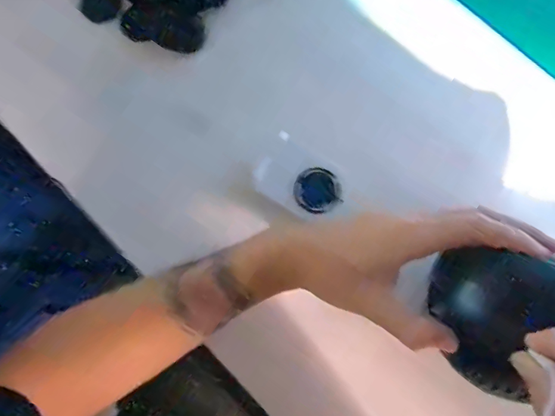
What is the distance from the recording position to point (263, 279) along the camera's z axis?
0.311m

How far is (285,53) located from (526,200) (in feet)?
1.046

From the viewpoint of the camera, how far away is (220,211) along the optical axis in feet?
1.624

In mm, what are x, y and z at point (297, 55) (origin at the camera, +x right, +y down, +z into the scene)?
(22, -163, 468)

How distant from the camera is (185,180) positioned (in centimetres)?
46.5

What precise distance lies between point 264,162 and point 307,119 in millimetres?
70

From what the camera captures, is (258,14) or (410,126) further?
(410,126)

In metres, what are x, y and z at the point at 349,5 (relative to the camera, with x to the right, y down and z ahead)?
(0.077, -0.217, 0.462)

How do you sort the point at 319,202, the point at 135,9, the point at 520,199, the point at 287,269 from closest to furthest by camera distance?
the point at 287,269, the point at 319,202, the point at 135,9, the point at 520,199

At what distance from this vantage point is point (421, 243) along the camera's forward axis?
268mm

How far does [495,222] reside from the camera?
25.7 cm

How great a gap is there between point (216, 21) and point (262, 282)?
261 millimetres

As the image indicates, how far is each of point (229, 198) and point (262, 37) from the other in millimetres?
174

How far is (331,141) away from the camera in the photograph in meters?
0.516

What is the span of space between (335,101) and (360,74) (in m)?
0.042

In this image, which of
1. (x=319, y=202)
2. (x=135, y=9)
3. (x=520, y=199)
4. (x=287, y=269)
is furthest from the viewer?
(x=520, y=199)

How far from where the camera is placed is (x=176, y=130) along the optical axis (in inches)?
17.32

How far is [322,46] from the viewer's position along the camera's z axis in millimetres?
473

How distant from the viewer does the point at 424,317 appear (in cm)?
26.2

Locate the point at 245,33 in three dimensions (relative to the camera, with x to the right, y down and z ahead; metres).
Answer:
(-0.032, -0.173, 0.436)

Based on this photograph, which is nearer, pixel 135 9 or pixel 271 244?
pixel 271 244

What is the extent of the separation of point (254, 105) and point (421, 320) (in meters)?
0.296

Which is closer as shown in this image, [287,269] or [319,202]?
[287,269]
